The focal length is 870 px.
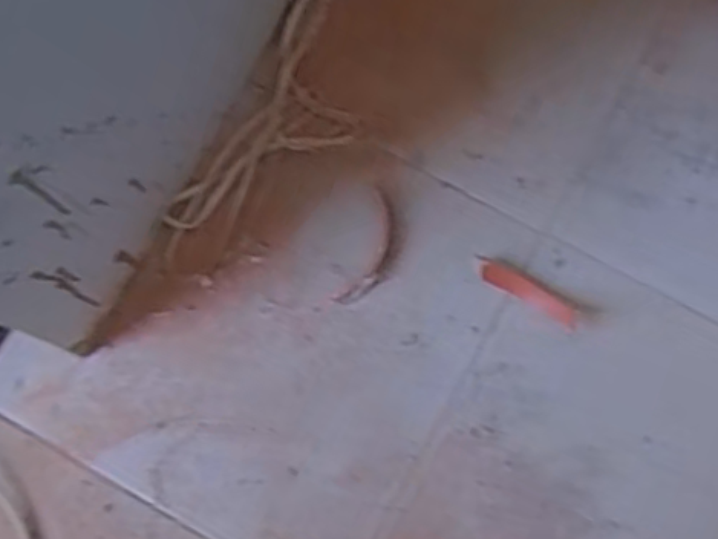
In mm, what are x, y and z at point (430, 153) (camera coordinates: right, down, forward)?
(55, -86, 651)

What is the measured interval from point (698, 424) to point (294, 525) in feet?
0.938

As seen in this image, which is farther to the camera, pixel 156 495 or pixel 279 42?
pixel 279 42

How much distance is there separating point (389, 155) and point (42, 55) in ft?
0.877

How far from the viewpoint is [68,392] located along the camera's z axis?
630 millimetres

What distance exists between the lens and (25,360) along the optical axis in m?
0.637

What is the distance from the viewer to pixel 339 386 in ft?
2.011

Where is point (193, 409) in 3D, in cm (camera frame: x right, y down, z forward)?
(-11.7, 10.0, 62.2)

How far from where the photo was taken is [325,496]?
1.936ft

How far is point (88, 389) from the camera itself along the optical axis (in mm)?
630

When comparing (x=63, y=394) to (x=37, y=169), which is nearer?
(x=37, y=169)

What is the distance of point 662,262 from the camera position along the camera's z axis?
0.613 m

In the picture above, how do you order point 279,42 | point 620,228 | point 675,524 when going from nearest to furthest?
1. point 675,524
2. point 620,228
3. point 279,42

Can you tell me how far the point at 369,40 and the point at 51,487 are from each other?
403mm

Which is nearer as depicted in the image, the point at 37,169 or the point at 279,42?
the point at 37,169

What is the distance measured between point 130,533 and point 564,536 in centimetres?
29.8

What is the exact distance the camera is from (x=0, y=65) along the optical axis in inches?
17.05

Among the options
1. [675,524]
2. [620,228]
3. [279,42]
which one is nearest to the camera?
[675,524]

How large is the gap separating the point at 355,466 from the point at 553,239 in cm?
21.6

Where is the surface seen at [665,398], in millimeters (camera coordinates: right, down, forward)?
(211, 89, 580)

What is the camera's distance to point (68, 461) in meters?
0.616

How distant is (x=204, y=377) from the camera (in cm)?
62.6

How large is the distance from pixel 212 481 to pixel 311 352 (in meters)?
0.113
